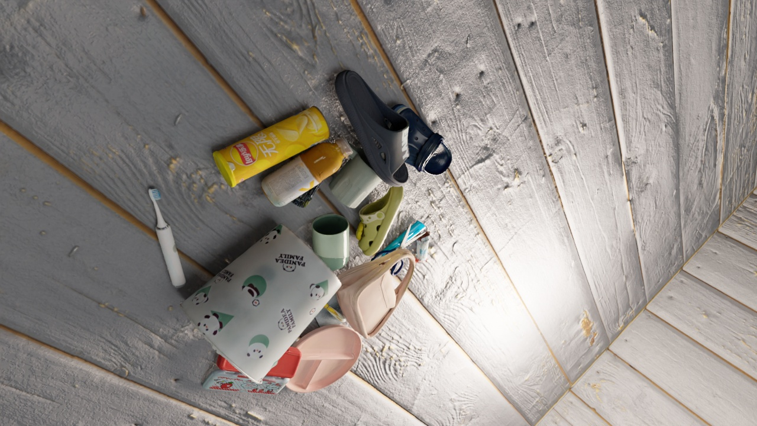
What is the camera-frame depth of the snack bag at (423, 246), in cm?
145.7
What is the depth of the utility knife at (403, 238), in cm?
139.7
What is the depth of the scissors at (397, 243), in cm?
139.2
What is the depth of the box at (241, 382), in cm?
128.1
